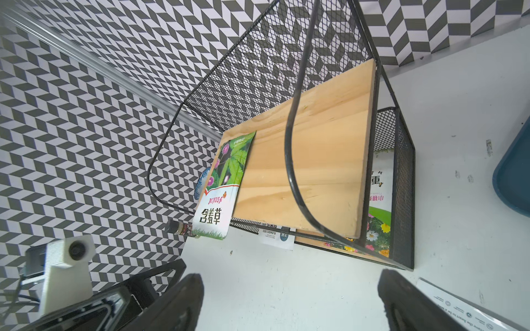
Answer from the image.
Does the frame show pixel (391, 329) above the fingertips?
No.
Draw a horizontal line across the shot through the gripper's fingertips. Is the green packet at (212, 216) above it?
Yes.
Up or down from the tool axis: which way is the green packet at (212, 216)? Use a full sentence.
In the tool frame, the vertical direction toward the green packet at (212, 216) is down.
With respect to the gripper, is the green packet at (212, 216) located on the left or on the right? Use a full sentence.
Aligning the TCP with the green packet requires a shift to the left.
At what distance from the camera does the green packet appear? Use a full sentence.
The z-distance from the camera to the green packet is 249 mm.
